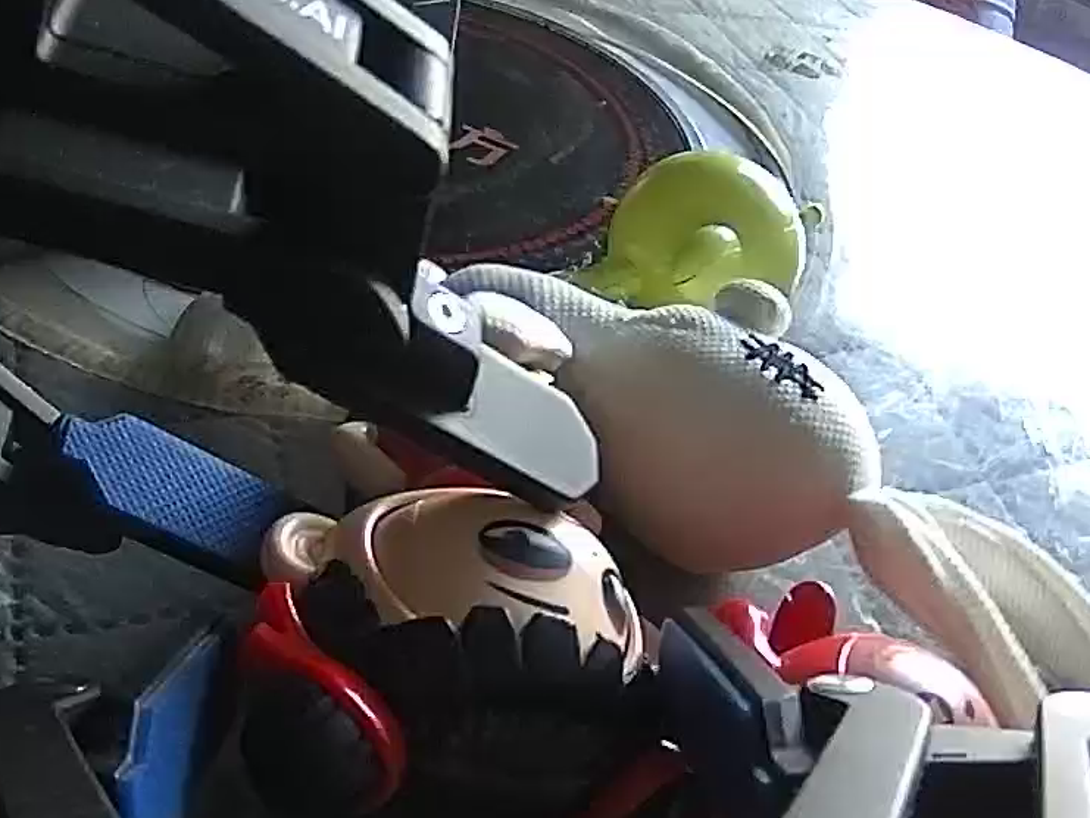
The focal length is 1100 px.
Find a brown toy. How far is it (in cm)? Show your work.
Position in the image: (444, 649)
Edge pixels: (247, 634), (642, 676)
Span in pixels = √((642 − 247)² + (676 − 634)²) = 397 px
Physical span ≈ 4.6 cm
Depth = focal length × physical span / span in pixels = 1100 × 4.6 / 397 = 12.7 cm
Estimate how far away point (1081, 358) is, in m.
0.31
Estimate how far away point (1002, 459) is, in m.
0.27
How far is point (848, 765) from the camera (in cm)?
7.9
